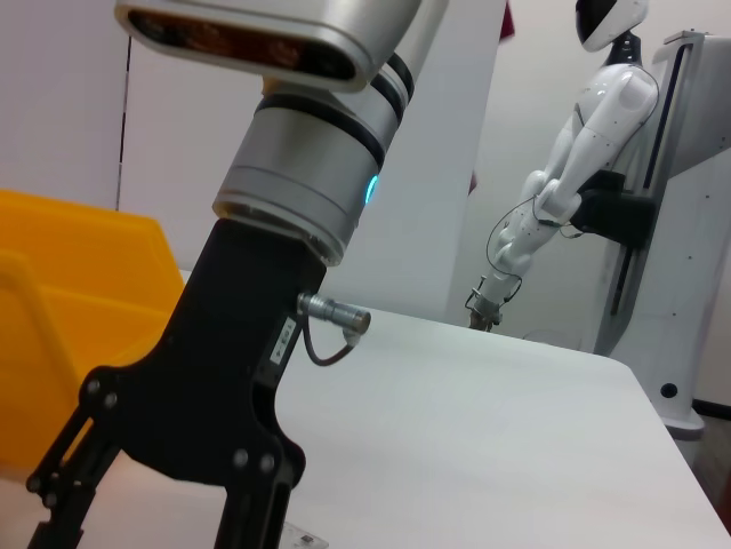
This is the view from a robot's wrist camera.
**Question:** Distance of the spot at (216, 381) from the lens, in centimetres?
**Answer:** 22.7 centimetres.

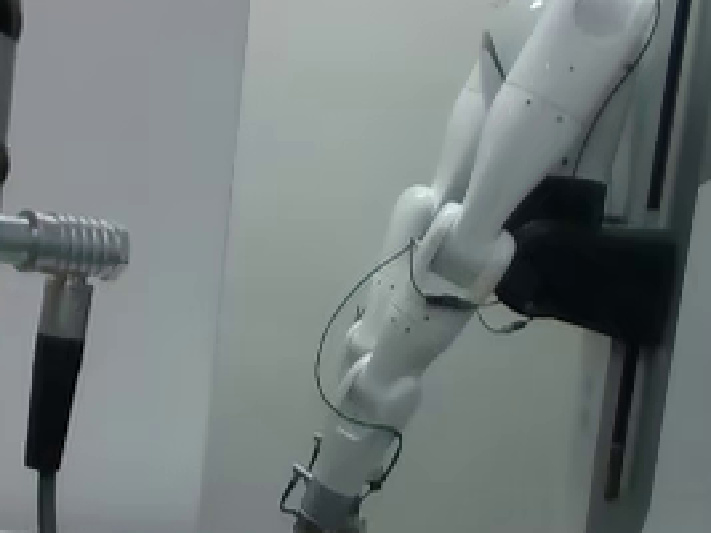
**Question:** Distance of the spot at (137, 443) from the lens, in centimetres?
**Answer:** 76.4 centimetres.

